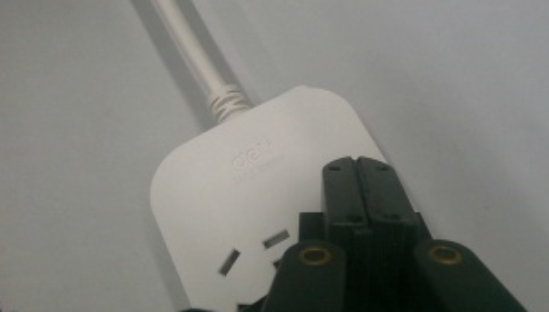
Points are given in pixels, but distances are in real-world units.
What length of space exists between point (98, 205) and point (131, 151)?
0.023 meters

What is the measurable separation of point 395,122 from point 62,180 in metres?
0.130

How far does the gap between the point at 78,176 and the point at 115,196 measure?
0.017 metres

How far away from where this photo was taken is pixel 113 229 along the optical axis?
149mm

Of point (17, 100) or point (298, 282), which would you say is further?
point (17, 100)

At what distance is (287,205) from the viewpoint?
0.371 ft

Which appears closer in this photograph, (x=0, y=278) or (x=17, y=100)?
(x=0, y=278)

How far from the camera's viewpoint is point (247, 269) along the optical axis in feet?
0.356

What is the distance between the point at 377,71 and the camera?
0.159 m

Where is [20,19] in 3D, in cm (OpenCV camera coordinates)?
(-11.1, -6.0, 18.5)

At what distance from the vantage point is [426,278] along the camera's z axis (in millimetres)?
59

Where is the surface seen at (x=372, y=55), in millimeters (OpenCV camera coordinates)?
(41, -42, 161)

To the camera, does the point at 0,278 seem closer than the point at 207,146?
No

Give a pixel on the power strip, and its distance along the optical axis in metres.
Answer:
(245, 195), 0.115 metres

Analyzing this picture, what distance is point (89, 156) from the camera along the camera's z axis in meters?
0.160

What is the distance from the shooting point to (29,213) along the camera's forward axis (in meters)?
0.155

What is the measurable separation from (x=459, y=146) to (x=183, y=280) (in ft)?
0.356

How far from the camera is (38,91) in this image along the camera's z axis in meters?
0.172
